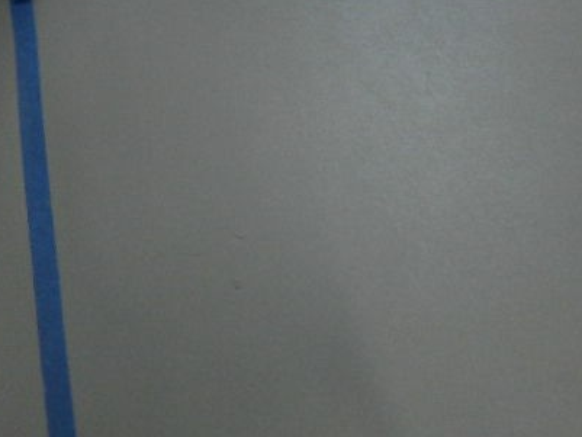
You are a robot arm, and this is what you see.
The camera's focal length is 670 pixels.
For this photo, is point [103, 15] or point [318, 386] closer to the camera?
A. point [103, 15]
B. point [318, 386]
B
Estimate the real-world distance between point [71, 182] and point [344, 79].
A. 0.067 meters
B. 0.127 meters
B
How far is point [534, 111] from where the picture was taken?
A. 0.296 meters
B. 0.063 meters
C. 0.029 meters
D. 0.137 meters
A
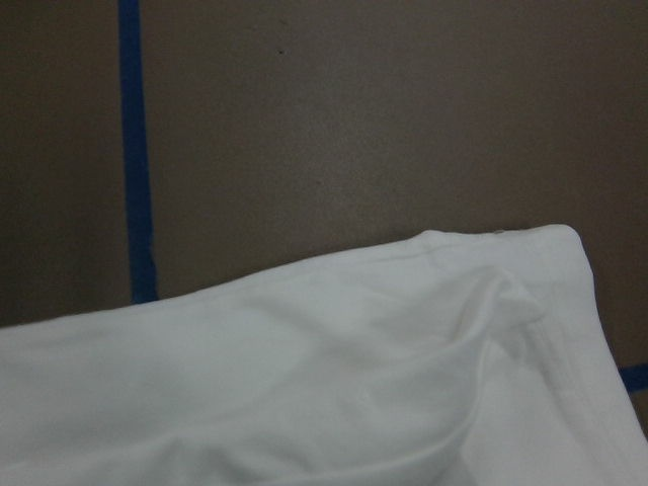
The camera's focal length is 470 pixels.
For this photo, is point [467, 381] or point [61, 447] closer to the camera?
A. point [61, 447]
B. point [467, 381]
A
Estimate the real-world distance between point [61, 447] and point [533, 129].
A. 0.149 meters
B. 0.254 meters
B
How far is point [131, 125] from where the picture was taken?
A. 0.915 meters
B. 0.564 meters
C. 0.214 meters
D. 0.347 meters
C
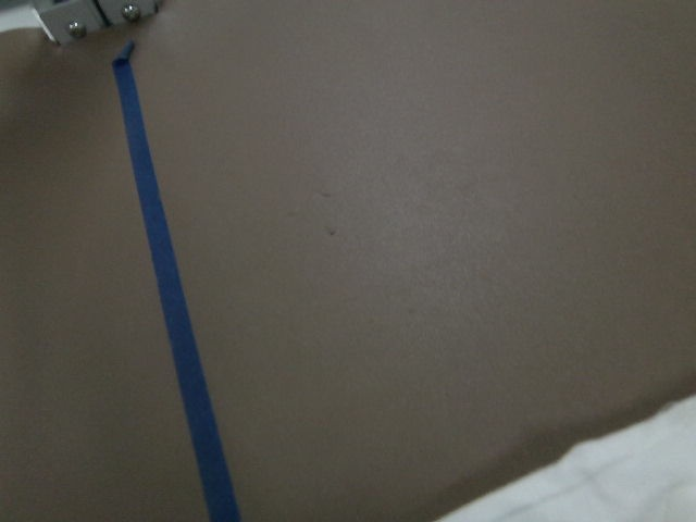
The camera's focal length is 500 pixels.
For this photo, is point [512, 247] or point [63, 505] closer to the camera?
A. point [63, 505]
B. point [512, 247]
A
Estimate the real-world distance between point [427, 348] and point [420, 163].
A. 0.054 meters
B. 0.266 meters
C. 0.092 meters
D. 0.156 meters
C
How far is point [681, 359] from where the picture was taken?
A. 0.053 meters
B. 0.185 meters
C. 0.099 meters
B
